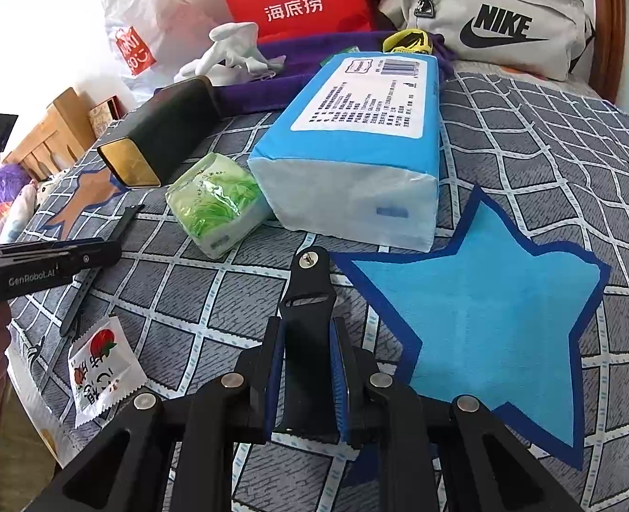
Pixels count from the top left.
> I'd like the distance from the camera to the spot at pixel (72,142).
About 68 centimetres
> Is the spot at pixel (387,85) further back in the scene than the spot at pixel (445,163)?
Nope
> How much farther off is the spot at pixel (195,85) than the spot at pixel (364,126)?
About 12 centimetres
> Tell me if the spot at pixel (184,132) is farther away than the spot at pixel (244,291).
Yep
